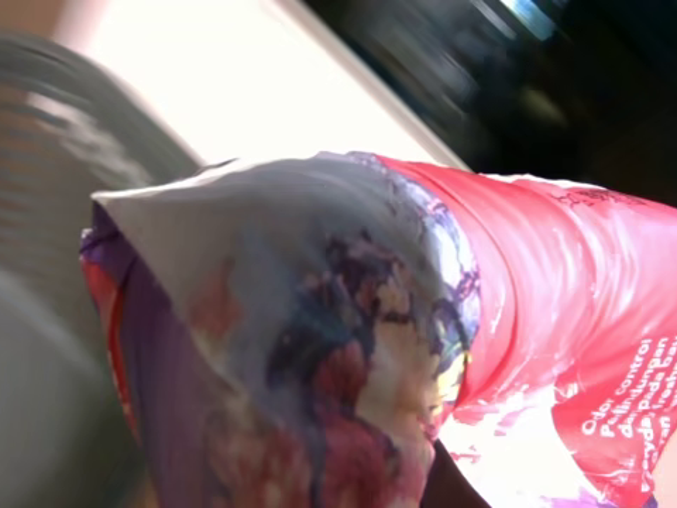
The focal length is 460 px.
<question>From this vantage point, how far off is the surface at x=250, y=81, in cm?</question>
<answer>52.8 cm</answer>
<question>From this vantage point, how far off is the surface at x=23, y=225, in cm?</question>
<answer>43.4 cm</answer>
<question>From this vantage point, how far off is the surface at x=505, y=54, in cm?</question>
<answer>46.7 cm</answer>
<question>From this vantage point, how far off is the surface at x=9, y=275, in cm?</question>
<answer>45.8 cm</answer>
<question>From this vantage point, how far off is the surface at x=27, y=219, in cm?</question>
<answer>43.2 cm</answer>
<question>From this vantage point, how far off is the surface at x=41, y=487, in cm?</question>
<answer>37.3 cm</answer>
